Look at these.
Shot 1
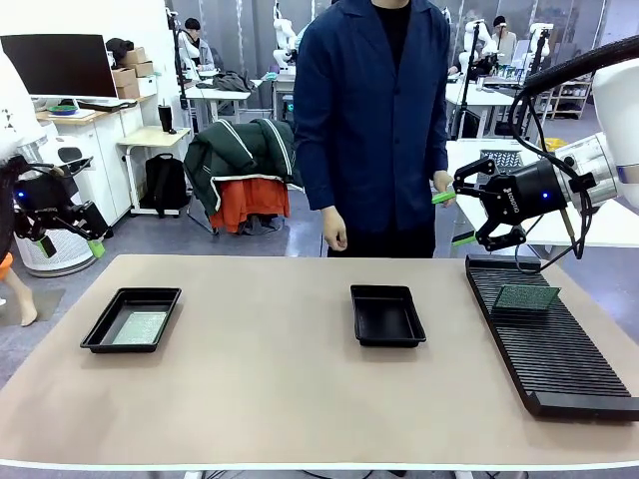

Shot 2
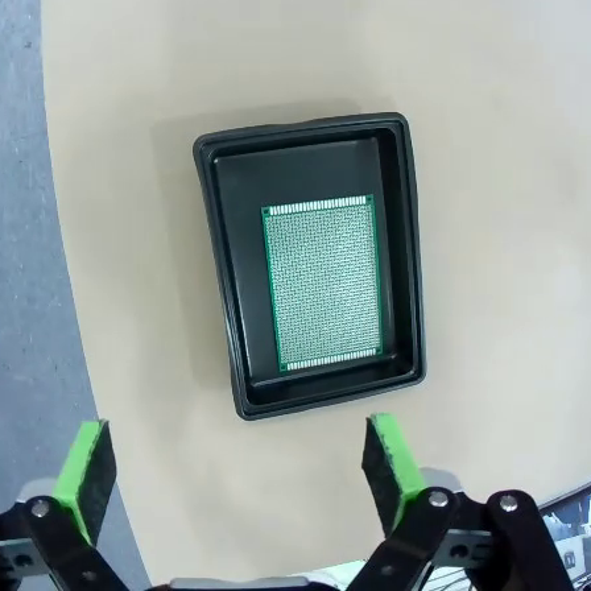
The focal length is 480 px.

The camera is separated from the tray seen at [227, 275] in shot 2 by 11.5 inches.
